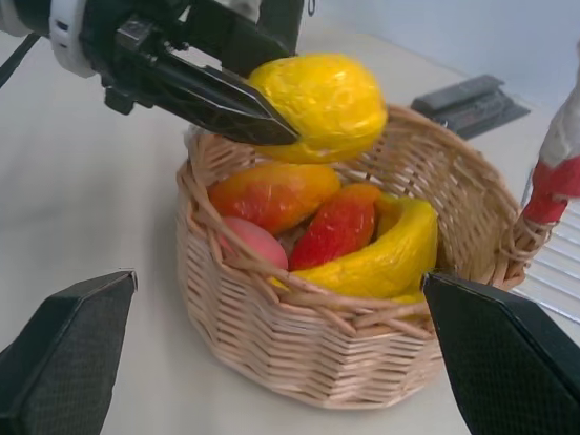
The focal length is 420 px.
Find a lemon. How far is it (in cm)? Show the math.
Location: (324, 94)
Edges: (312, 55), (325, 162)
Apparent size = √((325 - 312)² + (162 - 55)²) = 108 px
Real size ≈ 4.9 cm
Depth = focal length · real size / apparent size = 420 · 4.9 / 108 = 19.1 cm
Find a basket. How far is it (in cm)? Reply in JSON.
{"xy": [324, 349], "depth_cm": 19.4}
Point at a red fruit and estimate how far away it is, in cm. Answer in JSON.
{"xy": [340, 230], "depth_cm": 27.2}
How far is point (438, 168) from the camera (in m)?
0.30
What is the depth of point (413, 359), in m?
0.19
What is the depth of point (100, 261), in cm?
31.5
